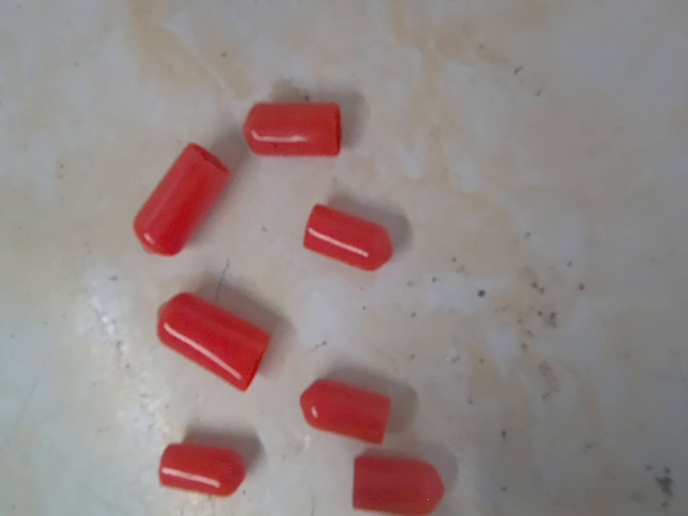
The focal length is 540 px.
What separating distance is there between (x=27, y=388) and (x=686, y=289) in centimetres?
15.3

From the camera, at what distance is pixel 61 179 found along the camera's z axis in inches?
5.16

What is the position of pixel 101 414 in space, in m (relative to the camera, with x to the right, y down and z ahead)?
(-0.059, 0.035, 0.133)

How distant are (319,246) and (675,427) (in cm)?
8.0

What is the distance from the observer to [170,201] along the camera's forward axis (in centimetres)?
11.7

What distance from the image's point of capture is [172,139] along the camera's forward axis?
12.5 cm

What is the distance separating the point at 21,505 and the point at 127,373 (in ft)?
0.149

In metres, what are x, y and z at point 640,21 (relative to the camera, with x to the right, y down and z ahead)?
(0.059, -0.044, 0.107)

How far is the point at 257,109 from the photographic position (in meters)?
0.116

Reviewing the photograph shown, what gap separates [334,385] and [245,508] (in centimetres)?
3.6

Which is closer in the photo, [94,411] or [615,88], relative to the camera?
[615,88]

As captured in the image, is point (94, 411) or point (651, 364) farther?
point (94, 411)

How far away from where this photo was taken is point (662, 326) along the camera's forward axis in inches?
4.34

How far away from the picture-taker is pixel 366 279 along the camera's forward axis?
0.119 m

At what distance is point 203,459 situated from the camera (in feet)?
0.404

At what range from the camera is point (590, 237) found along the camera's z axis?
0.365 feet

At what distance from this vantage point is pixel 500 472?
0.384ft

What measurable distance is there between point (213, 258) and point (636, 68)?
9.7 centimetres

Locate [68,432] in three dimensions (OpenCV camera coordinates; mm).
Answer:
(-69, 40, 135)

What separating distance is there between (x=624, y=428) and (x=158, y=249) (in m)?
0.104

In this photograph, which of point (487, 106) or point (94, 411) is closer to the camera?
point (487, 106)
